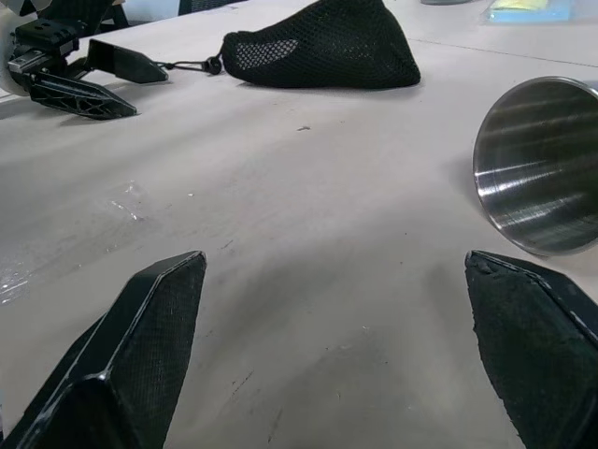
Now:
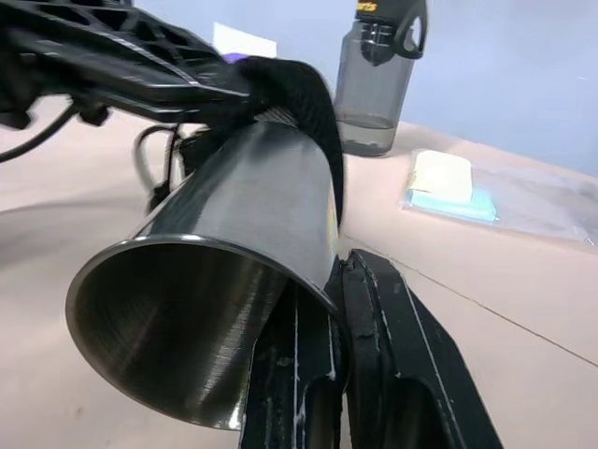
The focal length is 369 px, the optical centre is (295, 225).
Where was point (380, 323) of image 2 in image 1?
on the gripper
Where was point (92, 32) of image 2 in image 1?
out of view
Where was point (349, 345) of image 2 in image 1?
on the gripper
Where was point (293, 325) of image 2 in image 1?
on the gripper
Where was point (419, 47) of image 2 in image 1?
out of view
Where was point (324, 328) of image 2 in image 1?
on the gripper
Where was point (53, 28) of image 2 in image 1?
out of view
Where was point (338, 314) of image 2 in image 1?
on the gripper
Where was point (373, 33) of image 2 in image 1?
out of view
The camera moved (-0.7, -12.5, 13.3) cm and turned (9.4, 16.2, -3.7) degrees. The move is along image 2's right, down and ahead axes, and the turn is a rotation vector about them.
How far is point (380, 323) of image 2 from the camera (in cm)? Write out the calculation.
Same point in image 1: it moves with the camera, so can't triangulate
Estimated depth ≈ 6.5 cm
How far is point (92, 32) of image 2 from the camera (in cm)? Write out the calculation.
Same point in image 1: out of view, so can't triangulate
Estimated depth ≈ 10.1 cm
